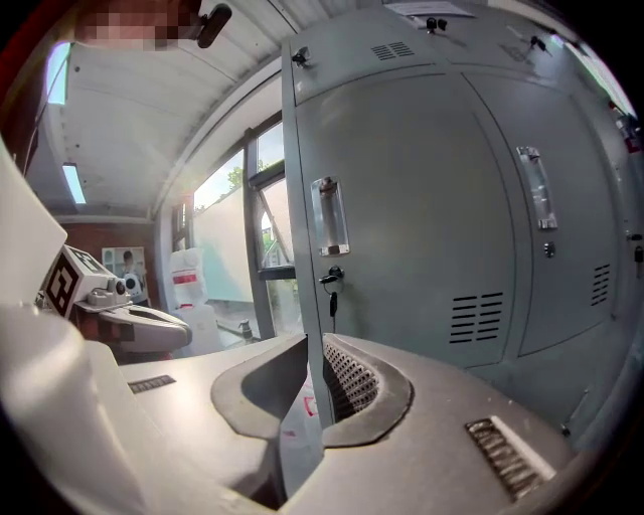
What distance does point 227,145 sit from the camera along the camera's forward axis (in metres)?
1.359

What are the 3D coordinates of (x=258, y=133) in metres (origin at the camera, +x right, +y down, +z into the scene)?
(-0.662, -1.291, 1.246)

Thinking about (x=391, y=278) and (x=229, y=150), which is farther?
(x=229, y=150)

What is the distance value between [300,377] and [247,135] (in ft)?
6.295

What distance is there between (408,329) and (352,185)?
200 mm

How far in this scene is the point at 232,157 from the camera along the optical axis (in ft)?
4.705

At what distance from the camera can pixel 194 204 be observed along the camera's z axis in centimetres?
191.5

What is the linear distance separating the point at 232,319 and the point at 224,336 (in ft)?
0.725

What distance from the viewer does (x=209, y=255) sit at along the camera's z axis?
170.8 cm

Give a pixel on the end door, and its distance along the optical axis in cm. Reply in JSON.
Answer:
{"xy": [403, 231], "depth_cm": 16.6}

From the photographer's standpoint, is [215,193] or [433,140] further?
[215,193]

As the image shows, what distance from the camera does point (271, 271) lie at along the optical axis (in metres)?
1.206

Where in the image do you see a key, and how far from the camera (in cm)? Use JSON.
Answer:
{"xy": [331, 279], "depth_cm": 20.2}

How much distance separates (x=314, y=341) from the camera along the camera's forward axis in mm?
226

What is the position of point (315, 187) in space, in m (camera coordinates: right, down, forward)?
(-0.010, -0.103, 0.212)

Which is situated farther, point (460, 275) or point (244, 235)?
point (244, 235)

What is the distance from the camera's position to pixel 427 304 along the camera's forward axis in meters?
0.157

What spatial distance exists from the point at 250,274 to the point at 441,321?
132.3 cm

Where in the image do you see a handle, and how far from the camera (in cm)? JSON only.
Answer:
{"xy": [328, 217], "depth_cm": 20.6}

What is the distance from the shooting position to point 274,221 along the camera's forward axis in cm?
130.0
